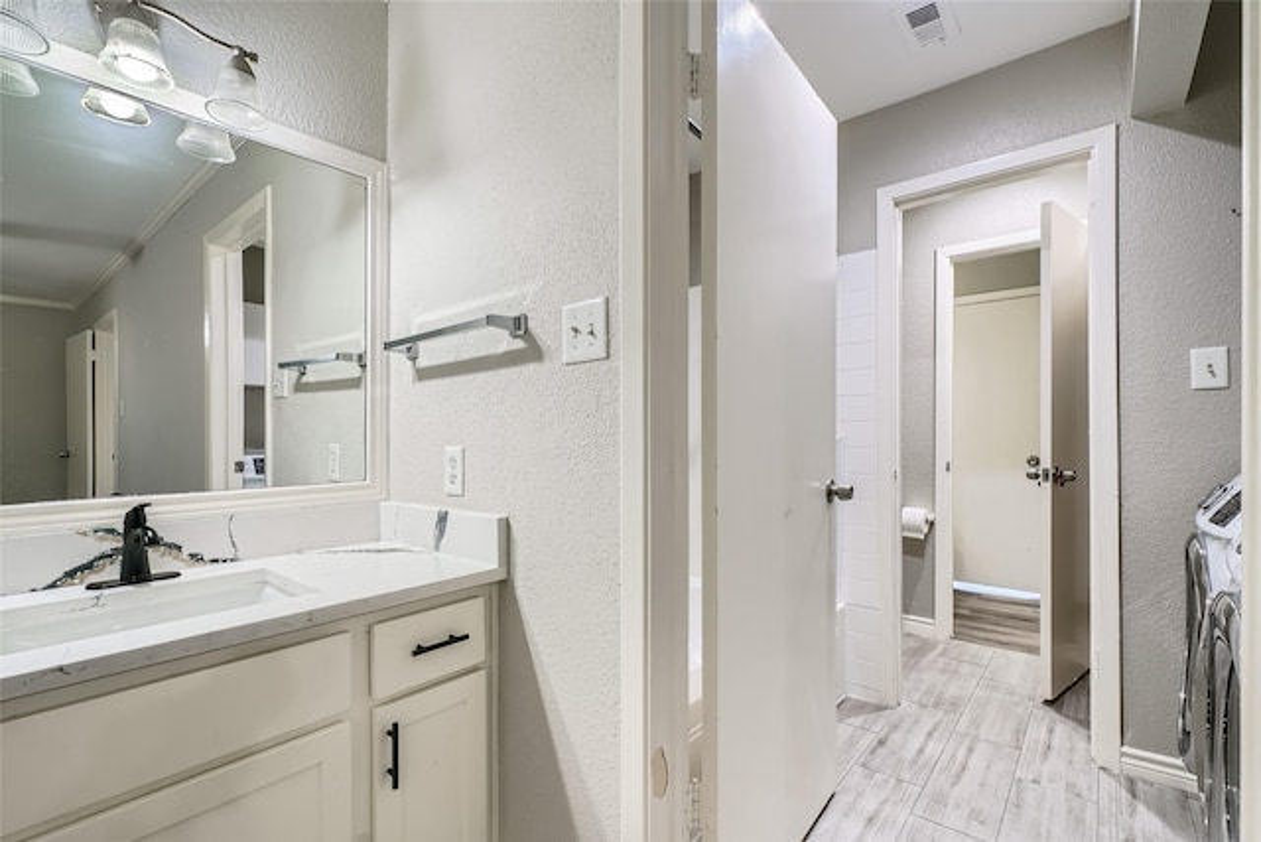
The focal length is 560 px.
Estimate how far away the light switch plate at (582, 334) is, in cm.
101.3
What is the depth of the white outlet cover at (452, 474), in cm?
127.9
